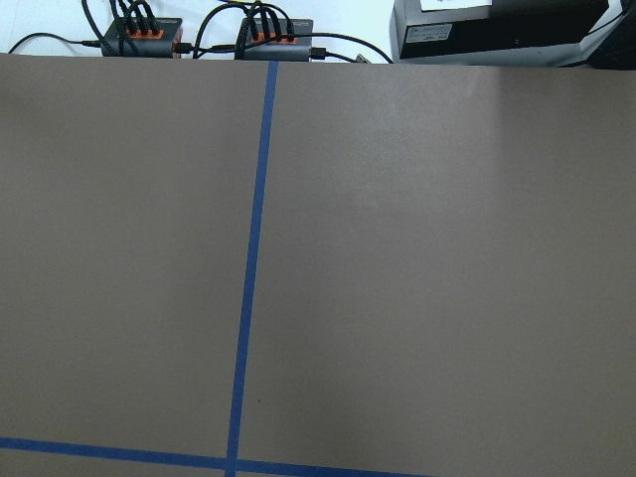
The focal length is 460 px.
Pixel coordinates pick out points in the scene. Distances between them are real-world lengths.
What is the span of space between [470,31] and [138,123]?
39.0cm

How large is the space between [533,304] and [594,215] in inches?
4.17

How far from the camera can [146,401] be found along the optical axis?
431 mm

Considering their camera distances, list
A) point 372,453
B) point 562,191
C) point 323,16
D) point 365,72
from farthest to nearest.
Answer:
point 323,16 > point 365,72 > point 562,191 > point 372,453

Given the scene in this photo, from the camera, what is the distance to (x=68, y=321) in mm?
449

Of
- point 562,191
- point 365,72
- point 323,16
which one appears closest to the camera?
point 562,191

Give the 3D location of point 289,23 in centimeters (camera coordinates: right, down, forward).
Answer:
(-3.4, -25.3, 54.4)

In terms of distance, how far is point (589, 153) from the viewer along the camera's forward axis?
447 millimetres

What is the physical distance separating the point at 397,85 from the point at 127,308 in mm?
350

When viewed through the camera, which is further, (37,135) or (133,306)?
(37,135)

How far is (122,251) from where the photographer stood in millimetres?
459

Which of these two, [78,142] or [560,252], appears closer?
[560,252]

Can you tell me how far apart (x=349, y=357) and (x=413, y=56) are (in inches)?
14.93

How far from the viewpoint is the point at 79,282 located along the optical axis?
0.456m

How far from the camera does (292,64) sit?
48.2 centimetres

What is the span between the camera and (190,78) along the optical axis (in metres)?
0.488

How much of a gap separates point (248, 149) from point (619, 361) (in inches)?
15.83

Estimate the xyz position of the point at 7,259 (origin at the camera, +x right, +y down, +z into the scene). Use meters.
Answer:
(-0.316, 0.023, 0.464)

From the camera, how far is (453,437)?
16.12 inches

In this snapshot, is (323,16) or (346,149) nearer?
(346,149)

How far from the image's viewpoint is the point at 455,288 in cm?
43.2

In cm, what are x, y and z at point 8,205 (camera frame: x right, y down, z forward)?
(-32.2, -3.3, 47.5)

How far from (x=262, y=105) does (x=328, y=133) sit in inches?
2.97
